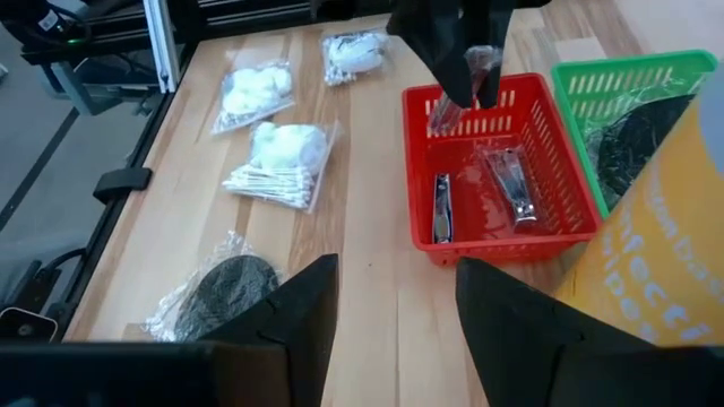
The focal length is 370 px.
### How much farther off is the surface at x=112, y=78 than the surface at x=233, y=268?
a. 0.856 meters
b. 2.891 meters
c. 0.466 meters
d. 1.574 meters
a.

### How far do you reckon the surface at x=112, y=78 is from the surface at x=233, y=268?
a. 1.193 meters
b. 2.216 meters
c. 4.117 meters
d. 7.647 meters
a.

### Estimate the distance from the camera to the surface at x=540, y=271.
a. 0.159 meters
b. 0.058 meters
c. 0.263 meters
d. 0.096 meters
c.

